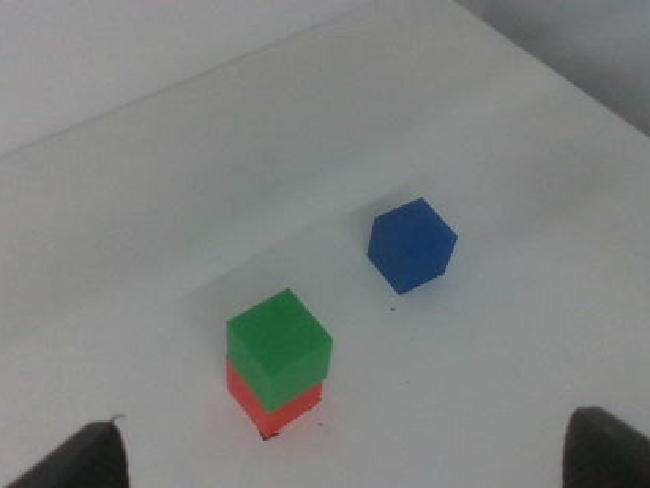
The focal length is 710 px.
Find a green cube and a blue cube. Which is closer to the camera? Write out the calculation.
Green cube: pixel (278, 338), depth ≈ 45.3 cm
Blue cube: pixel (410, 245), depth ≈ 56.6 cm
Comparison: 45.3 < 56.6
Answer: green cube
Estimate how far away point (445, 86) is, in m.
0.749
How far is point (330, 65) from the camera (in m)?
0.760
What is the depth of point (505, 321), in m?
0.586
